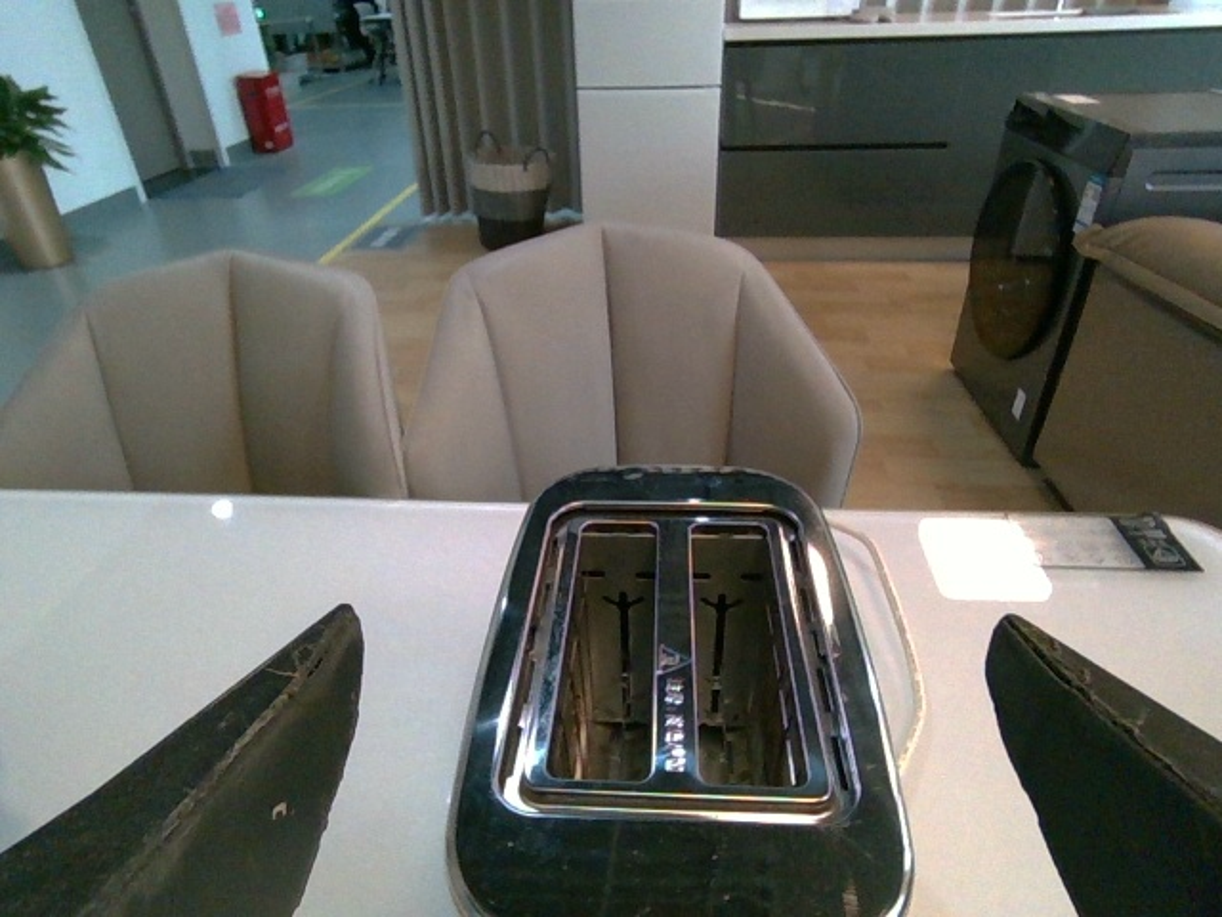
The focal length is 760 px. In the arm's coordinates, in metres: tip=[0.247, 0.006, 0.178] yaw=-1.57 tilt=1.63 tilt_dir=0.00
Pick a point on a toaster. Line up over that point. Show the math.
Toaster: pixel (669, 841)
Where the gripper would land: below the image
Gap right in the image ~ 0.005 m
Gap up in the image ~ 0.077 m
Image right, in the arm's axes = (cos(yaw), sin(yaw)) = (cos(-1.57), sin(-1.57)) = (0.001, -1.000)
Image up, in the arm's axes = (-sin(yaw), cos(yaw)) = (1.000, 0.001)
Move = gap right * image right + gap up * image up = 0.005 * (0.001, -1.000) + 0.077 * (1.000, 0.001) = (0.077, -0.005) m
Goal = tip + move = (0.247, 0.006) + (0.077, -0.005) = (0.324, 0.001) m
Distance to move = sqrt(0.077**2 + (-0.005)**2) = 0.077 m
Already lined up (within 0.02 m)? 0.077 >= 0.02, so no
